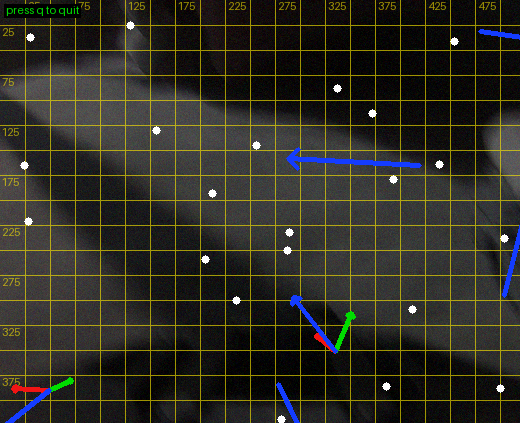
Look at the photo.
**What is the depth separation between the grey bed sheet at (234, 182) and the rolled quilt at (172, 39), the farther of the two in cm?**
30.5 cm.

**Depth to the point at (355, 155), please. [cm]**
32.8 cm.

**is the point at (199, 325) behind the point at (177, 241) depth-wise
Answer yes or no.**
No.

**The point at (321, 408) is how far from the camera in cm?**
5.9 cm.

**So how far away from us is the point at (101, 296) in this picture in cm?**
15.2 cm.

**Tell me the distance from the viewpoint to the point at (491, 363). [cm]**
12.8 cm.

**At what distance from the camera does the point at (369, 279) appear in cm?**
17.8 cm.

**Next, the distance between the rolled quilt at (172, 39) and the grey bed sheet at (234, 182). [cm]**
45.7 cm.

